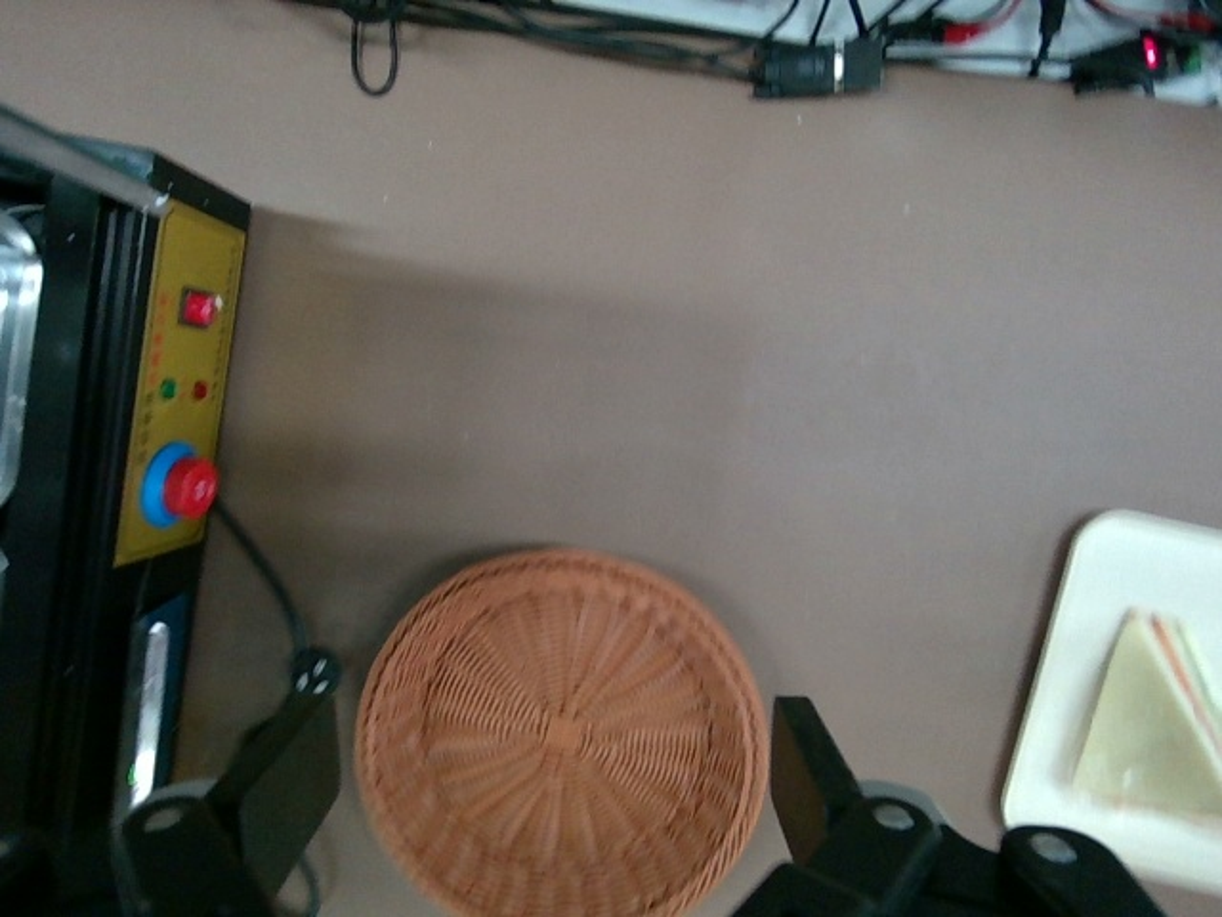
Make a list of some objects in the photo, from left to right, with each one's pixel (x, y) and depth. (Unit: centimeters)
- round wicker basket: [543, 732]; 56.0 cm
- black power adapter: [852, 65]; 51.4 cm
- white plate: [1121, 560]; 55.1 cm
- triangular sandwich: [1154, 738]; 56.0 cm

